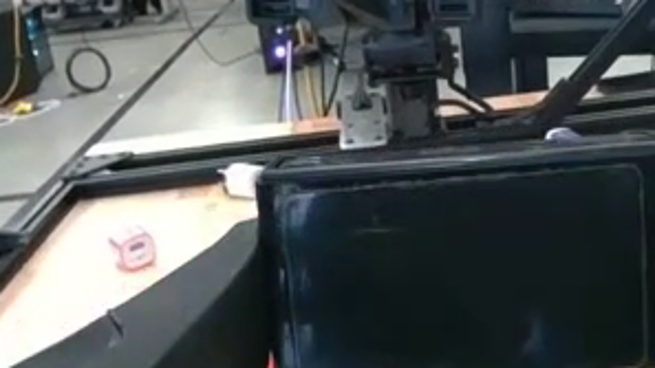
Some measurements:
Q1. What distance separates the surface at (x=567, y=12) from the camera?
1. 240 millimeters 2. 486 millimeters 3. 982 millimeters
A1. 3

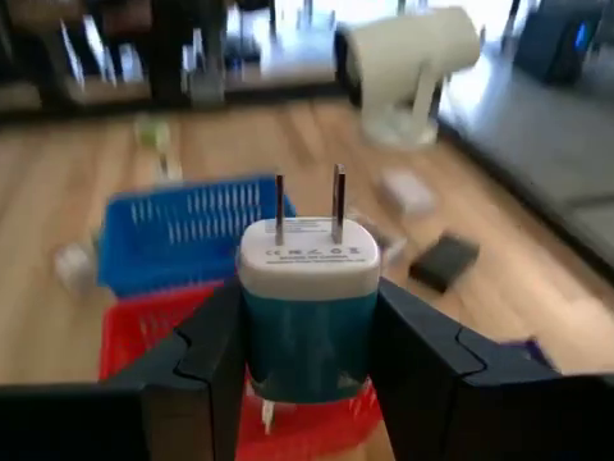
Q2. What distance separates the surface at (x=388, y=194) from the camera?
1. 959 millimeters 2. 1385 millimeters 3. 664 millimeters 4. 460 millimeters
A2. 4

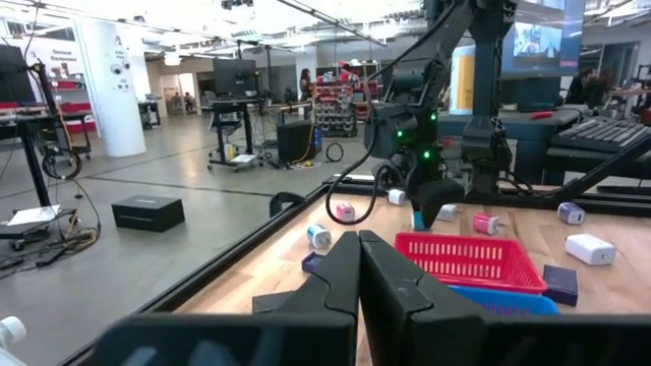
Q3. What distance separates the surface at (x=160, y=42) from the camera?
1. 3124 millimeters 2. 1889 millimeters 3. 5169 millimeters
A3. 3

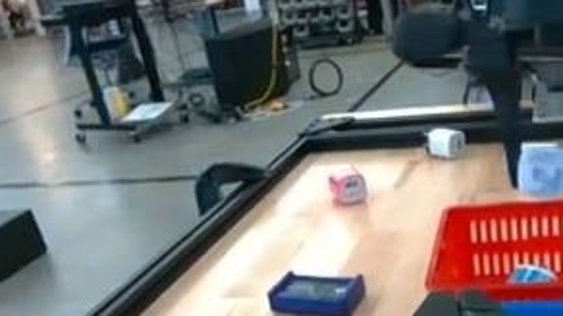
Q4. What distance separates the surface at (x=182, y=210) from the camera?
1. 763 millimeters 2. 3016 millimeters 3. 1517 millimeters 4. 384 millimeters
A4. 2

